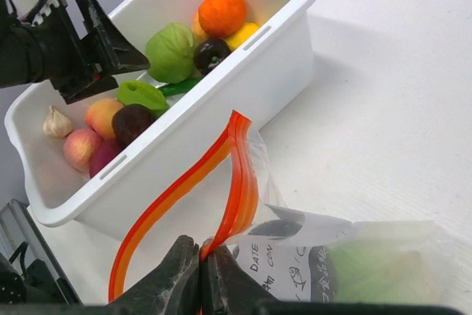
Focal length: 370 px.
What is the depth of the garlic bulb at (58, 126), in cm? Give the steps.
Actual size ≈ 4.1 cm
Edge pixels: (46, 117), (67, 134)
Size in pixels = √((67 − 46)² + (134 − 117)²) = 27 px
Depth = focal length × actual size ÷ size in pixels = 370 × 4.1 ÷ 27 = 56.2 cm
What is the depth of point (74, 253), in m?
0.567
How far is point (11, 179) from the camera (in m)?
0.712
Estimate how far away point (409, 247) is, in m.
0.355
